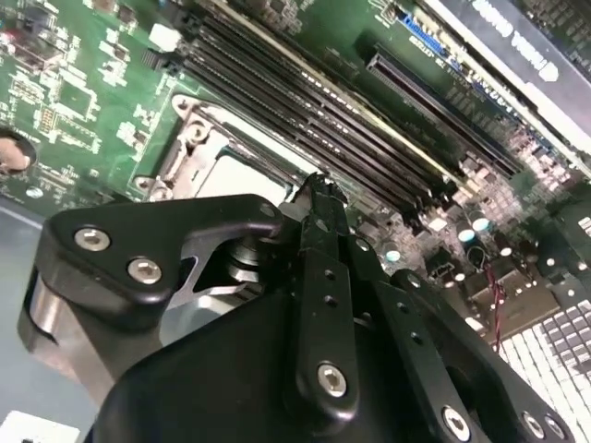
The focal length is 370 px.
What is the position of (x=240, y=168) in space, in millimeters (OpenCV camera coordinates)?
(-26, -26, 183)

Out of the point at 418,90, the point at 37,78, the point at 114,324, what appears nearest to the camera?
the point at 114,324

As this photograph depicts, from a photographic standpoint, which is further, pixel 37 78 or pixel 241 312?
pixel 37 78

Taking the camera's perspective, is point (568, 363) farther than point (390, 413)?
Yes

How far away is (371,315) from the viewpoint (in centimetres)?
9.4

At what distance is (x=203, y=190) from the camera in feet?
0.633

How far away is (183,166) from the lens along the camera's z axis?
7.36 inches

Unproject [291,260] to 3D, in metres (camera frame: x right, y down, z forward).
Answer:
(-0.001, 0.012, 0.109)

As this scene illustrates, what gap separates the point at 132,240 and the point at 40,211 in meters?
0.192

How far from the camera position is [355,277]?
10.5 centimetres

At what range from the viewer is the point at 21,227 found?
21.5cm

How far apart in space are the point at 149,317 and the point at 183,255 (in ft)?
0.064

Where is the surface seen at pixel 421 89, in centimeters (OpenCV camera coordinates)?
(5.3, -5.4, 15.0)

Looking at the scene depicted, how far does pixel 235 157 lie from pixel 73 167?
9.5 centimetres

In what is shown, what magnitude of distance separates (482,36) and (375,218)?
12.8 cm

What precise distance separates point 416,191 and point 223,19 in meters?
0.120

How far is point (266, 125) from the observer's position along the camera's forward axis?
174mm

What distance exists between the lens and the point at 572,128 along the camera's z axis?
0.094m

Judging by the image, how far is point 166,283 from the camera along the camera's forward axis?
70 mm

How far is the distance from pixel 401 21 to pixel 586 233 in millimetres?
134

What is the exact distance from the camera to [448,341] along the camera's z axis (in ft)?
0.322

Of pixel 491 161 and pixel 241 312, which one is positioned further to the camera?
pixel 491 161

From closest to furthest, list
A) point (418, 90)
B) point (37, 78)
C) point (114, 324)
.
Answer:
1. point (114, 324)
2. point (418, 90)
3. point (37, 78)
